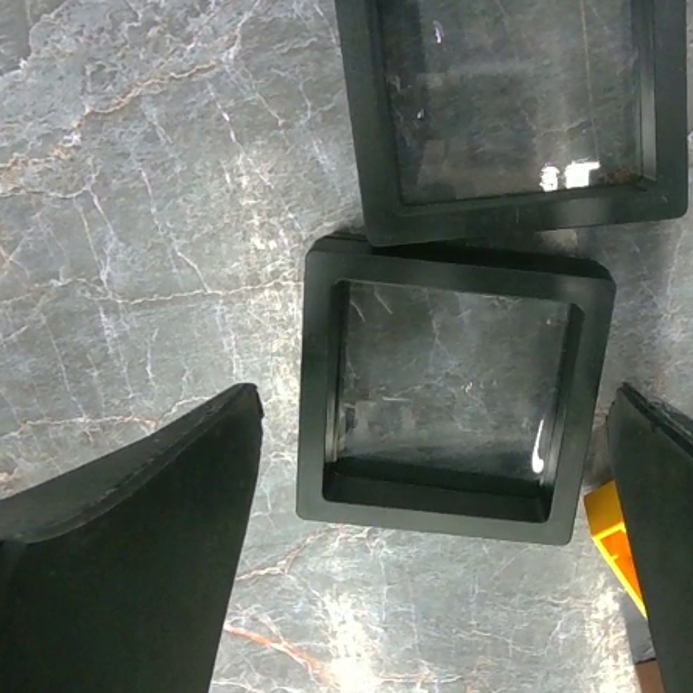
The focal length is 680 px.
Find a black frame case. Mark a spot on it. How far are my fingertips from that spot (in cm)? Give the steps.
Where the fingertips would meet: at (433, 397), depth ~ 15.0 cm
Black frame case: at (450, 505), depth ~ 17.0 cm
Ahead = object depth - fingertip depth = 17.0 - 15.0 = 2.0 cm
Right of the fingertips ~ 0.4 cm
Down from the fingertips ~ 3.0 cm
Straight-line distance = sqrt(ahead**2 + right**2 + down**2) = sqrt(2.0**2 + 0.4**2 + 3.0**2) = 3.6 cm
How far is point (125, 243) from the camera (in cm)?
17.4
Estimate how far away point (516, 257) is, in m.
0.159
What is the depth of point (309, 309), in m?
0.151
